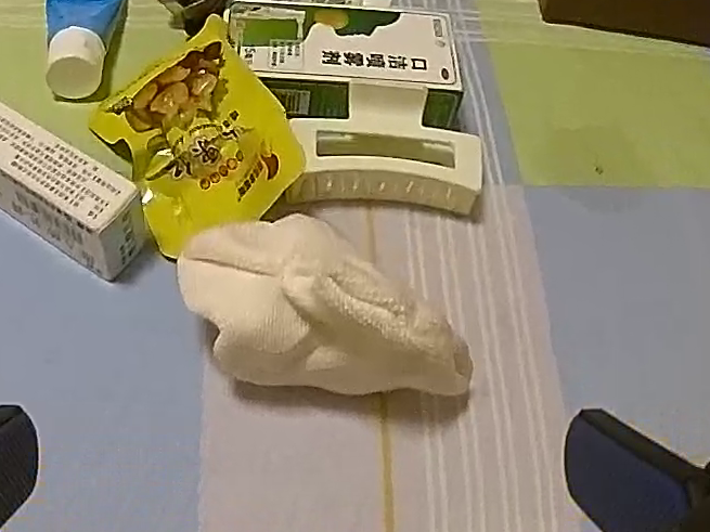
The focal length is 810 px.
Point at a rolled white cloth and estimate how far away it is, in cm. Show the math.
Location: (323, 318)
Endpoints: (180, 292), (441, 316)
Size in the image = sqrt((441 - 180)**2 + (316 - 292)**2) = 262 px
True size ~ 9.1 cm
Depth = focal length * true size / size in the image = 810 * 9.1 / 262 = 28.1 cm
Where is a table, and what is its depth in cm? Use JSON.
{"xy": [648, 271], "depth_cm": 35.6}
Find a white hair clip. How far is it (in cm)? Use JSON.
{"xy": [392, 173], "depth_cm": 34.3}
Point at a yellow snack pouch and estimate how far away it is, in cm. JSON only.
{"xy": [199, 139], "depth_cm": 34.0}
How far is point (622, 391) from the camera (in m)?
0.320
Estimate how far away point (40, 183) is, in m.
0.309
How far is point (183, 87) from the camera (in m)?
0.356
